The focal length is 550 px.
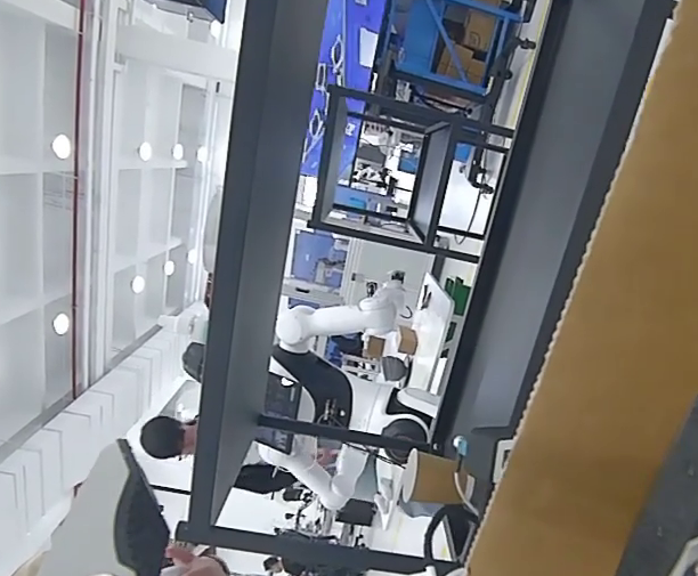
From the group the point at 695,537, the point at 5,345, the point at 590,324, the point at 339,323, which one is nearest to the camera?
the point at 695,537

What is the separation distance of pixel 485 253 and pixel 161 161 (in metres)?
5.444

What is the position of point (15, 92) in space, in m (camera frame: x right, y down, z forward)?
(-2.678, -1.537, 4.949)

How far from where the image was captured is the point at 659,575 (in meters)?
0.072

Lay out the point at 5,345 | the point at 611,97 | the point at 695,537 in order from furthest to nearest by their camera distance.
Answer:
the point at 5,345, the point at 611,97, the point at 695,537

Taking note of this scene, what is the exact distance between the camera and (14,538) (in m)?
4.414

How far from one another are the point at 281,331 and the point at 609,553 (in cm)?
151.1

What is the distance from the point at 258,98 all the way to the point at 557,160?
1.071 feet

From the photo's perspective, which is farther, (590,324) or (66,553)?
(590,324)

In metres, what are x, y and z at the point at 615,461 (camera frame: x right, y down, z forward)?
(0.062, 0.041, 0.117)

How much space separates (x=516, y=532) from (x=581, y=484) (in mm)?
23

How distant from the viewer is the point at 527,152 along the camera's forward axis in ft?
2.486

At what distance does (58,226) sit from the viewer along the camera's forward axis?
18.119 feet

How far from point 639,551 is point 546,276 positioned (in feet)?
1.655

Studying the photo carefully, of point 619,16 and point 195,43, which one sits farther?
point 195,43

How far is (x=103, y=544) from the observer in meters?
0.089

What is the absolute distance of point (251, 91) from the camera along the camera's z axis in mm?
537

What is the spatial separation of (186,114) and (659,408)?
6.130m

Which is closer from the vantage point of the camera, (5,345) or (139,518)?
(139,518)

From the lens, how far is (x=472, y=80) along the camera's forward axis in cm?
285.9

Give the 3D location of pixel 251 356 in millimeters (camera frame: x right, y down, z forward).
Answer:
(-123, 93, 707)

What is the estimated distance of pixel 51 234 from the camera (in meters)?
5.500

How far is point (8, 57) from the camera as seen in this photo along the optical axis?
4.815 m
